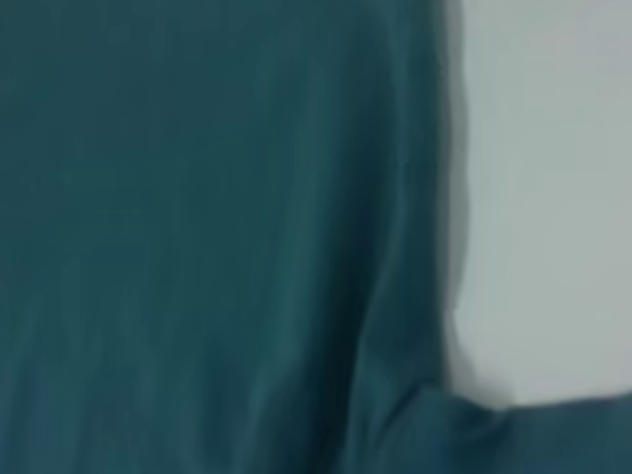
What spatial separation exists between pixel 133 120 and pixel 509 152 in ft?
0.54

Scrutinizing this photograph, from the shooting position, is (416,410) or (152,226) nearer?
(416,410)

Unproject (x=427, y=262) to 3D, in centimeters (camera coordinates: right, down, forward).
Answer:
(2.8, 0.6, 33.3)

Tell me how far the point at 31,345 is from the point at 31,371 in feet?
0.04

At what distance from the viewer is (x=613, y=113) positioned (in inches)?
12.91

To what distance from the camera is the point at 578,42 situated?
0.35m

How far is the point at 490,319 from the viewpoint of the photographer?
1.028 ft

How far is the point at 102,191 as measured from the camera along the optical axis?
442 mm

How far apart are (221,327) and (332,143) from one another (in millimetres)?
63

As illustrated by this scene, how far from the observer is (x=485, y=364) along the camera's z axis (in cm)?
30.7

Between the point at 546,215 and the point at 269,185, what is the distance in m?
0.10

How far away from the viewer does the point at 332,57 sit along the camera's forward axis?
40.6cm

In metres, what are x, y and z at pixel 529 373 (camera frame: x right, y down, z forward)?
(0.047, 0.030, 0.299)

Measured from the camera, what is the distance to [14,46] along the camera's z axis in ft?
1.83

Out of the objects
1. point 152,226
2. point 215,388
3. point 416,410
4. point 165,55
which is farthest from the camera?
point 165,55

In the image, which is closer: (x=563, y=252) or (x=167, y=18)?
(x=563, y=252)

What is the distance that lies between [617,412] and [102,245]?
200mm

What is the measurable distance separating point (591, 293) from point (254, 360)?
0.09 metres

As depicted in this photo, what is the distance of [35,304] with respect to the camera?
42.6 cm

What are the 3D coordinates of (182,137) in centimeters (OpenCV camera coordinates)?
(-4.4, -3.3, 43.2)

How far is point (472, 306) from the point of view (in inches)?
12.57

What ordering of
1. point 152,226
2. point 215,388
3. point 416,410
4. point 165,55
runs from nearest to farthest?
1. point 416,410
2. point 215,388
3. point 152,226
4. point 165,55

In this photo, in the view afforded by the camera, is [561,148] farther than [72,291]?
No
